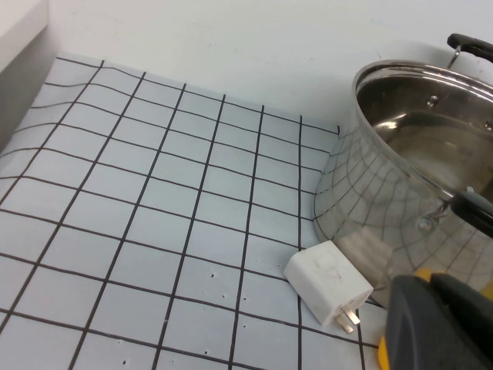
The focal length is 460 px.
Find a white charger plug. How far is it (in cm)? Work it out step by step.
Location: (330, 283)
Edge pixels: (298, 252), (359, 319)
Span in the image = √((359 − 298)² + (319 − 252)²) = 91 px
Actual span ≈ 7.1 cm
Depth = focal length × actual span / span in the image = 460 × 7.1 / 91 = 35.9 cm
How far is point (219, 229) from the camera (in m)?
0.40
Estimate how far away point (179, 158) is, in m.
0.46
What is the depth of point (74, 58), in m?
0.55
